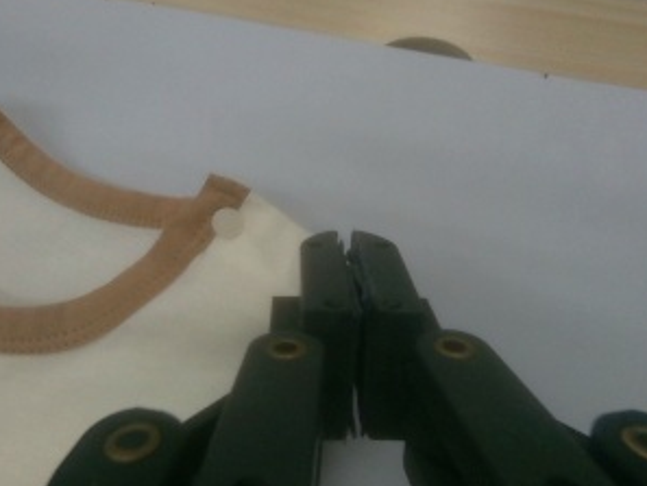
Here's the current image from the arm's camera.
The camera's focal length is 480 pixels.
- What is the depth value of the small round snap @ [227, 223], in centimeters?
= 13.7
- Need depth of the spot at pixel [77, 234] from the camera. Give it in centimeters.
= 14.5
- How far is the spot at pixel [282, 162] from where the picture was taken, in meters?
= 0.166
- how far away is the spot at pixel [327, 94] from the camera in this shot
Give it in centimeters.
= 18.4
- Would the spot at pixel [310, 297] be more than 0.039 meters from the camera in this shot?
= yep
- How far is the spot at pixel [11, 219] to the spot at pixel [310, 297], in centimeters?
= 12.4
